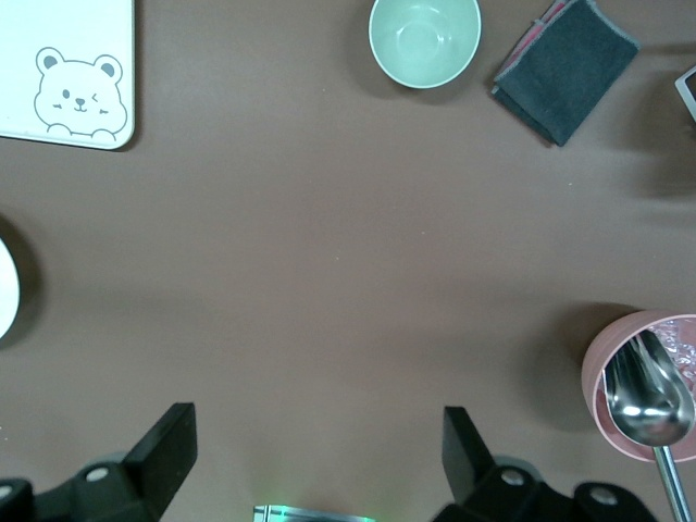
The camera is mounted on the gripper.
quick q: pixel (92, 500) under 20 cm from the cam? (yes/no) Yes.
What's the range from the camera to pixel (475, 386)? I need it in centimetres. About 59.1 cm.
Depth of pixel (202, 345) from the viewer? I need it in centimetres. About 58.8 cm.
